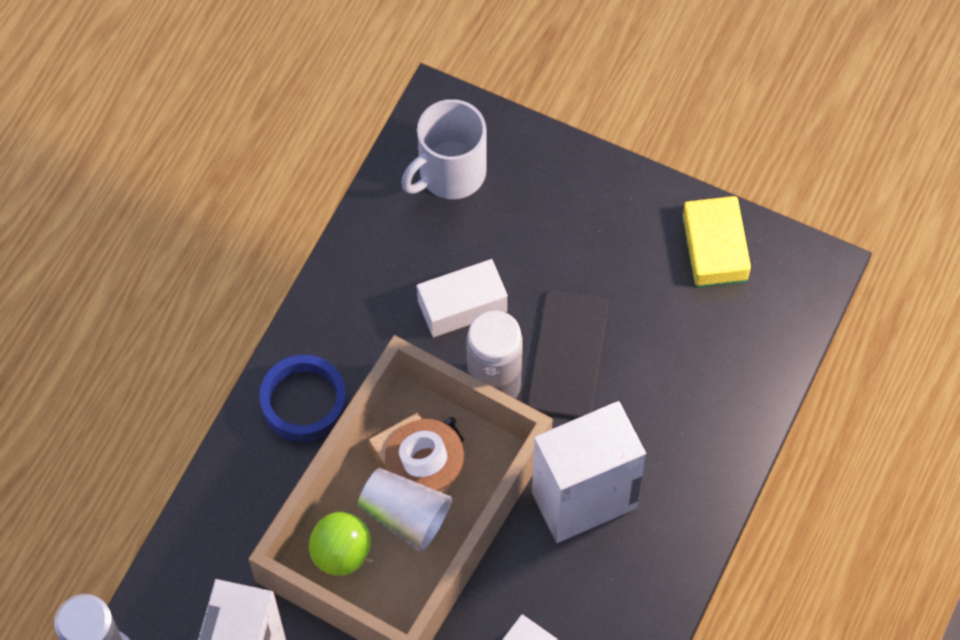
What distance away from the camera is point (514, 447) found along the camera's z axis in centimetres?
265.9

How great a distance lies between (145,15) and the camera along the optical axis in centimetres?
386.4

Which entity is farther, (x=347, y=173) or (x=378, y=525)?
(x=347, y=173)

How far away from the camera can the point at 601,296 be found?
8.961 ft

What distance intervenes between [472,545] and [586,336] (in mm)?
309

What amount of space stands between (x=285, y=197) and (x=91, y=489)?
554 mm

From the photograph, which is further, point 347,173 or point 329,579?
point 347,173

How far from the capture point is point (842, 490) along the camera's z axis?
138.42 inches

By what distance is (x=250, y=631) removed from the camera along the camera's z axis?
7.722ft

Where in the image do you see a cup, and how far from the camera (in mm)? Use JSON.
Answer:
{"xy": [405, 507], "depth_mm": 2547}

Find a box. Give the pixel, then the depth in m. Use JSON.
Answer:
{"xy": [461, 297], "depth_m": 2.691}

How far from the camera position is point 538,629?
2547 millimetres

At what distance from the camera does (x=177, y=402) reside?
358.0 cm

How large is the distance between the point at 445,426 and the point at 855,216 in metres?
1.272

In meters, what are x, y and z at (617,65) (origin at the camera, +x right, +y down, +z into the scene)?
(0.220, -0.407, 3.821)

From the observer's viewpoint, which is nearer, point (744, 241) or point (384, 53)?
point (744, 241)

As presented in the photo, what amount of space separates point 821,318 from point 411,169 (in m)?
0.497

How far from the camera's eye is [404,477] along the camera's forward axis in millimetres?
2607

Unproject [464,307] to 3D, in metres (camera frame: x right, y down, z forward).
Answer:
(-0.017, -0.014, 2.686)
